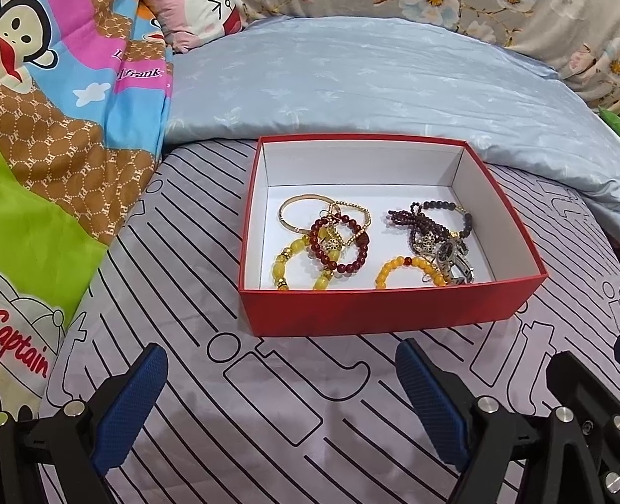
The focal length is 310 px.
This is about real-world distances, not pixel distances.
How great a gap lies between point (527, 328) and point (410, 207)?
0.175 meters

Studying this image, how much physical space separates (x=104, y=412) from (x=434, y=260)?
271mm

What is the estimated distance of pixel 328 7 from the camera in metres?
0.817

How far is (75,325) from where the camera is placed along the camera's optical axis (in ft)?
0.713

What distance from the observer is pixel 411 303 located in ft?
0.619

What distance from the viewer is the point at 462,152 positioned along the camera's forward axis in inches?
11.92

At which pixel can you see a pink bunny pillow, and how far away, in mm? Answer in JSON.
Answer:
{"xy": [199, 2], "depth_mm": 605}

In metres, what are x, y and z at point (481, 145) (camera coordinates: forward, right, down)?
(0.358, 0.240, -0.145)

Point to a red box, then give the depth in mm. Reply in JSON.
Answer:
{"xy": [379, 311], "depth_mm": 195}

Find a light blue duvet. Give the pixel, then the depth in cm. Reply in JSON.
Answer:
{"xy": [379, 82], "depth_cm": 46.5}

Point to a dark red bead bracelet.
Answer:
(339, 244)

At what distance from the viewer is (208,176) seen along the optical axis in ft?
1.149

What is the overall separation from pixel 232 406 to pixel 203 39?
2.929 ft

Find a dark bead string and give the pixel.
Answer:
[424, 219]

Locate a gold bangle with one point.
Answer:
[304, 212]

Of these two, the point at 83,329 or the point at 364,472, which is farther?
the point at 83,329

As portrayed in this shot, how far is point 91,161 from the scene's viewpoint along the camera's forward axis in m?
0.317

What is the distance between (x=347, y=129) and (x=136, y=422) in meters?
0.374

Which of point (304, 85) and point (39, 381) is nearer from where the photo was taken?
point (39, 381)

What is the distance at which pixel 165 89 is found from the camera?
416 millimetres

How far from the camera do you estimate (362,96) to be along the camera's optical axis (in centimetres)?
42.2

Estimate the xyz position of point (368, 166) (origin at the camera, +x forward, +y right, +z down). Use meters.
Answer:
(0.319, 0.065, -0.092)
